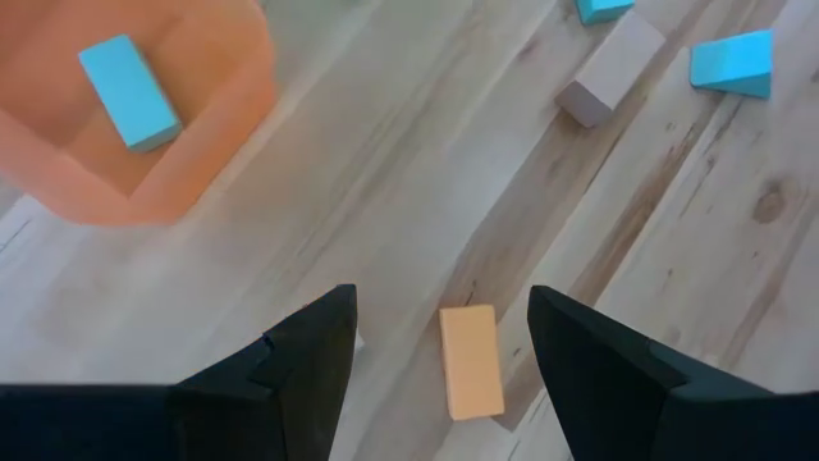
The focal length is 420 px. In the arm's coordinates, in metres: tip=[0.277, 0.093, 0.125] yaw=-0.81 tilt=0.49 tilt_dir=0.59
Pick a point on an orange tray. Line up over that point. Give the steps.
Orange tray: pixel (192, 153)
Going straight down, the gripper lands at: (410, 298)
Error right in the image: about -0.108 m
Error up in the image: about 0.069 m
Image right, in the arm's axes = (cos(yaw), sin(yaw)) = (cos(-0.81), sin(-0.81)) = (0.689, -0.724)
Image up, in the arm's axes = (-sin(yaw), cos(yaw)) = (0.724, 0.689)
Move = error right * image right + error up * image up = -0.108 * (0.689, -0.724) + 0.069 * (0.724, 0.689) = (-0.024, 0.126) m
Target = tip + move = (0.277, 0.093) + (-0.024, 0.126) = (0.253, 0.219) m
Distance to move = sqrt((-0.024)^2 + 0.126^2) = 0.128 m
Lined up before the move (within 0.02 m)? 0.128 >= 0.02, so no
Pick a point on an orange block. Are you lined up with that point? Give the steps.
Orange block: pixel (470, 361)
Going straight down, the gripper lands at: (410, 298)
Error right in the image: about 0.033 m
Error up in the image: about -0.035 m
Image right, in the arm's axes = (cos(yaw), sin(yaw)) = (cos(-0.81), sin(-0.81)) = (0.689, -0.724)
Image up, in the arm's axes = (-sin(yaw), cos(yaw)) = (0.724, 0.689)
Move = error right * image right + error up * image up = 0.033 * (0.689, -0.724) + (-0.035) * (0.724, 0.689) = (-0.003, -0.048) m
Target = tip + move = (0.277, 0.093) + (-0.003, -0.048) = (0.274, 0.045) m
Distance to move = sqrt((-0.003)^2 + (-0.048)^2) = 0.048 m
Lined up (within 0.02 m)? 0.048 >= 0.02, so no
